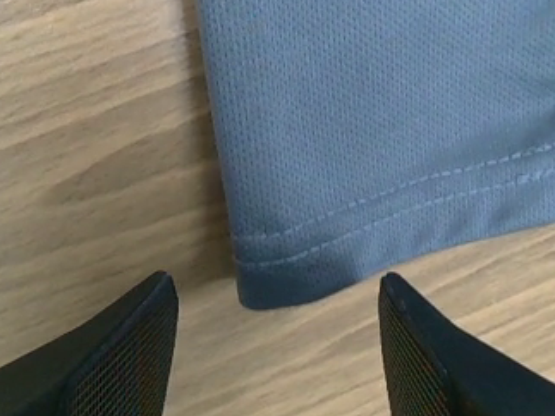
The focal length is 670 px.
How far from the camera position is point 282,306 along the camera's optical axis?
0.543 ft

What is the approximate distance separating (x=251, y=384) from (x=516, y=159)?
0.093m

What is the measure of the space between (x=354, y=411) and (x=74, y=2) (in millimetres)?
139

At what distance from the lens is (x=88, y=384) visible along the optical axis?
0.295ft

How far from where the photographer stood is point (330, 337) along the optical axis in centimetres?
18.7

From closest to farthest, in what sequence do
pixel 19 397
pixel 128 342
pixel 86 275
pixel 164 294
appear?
pixel 19 397 < pixel 128 342 < pixel 164 294 < pixel 86 275

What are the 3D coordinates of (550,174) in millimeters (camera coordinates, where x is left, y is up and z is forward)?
(-72, 9, 174)

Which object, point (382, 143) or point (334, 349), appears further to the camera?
point (334, 349)

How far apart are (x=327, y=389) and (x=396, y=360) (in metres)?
0.083

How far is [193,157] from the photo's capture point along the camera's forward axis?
15.2 cm

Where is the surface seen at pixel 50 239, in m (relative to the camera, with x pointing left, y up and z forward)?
(0.050, -0.007, 0.149)

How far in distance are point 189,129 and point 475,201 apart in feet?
0.245

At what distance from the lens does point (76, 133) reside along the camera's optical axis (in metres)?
0.141

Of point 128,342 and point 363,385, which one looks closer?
point 128,342

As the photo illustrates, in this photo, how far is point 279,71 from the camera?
0.147m

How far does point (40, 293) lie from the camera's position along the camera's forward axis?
154 mm

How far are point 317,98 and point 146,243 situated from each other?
0.051 meters

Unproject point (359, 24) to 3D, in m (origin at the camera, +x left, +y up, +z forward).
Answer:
(-0.018, 0.041, 0.149)

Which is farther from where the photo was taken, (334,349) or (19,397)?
(334,349)

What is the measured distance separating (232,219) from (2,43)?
0.193ft

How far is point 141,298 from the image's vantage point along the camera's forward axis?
0.419ft

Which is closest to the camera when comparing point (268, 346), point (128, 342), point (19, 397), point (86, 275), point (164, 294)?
point (19, 397)

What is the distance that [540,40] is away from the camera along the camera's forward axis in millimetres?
163
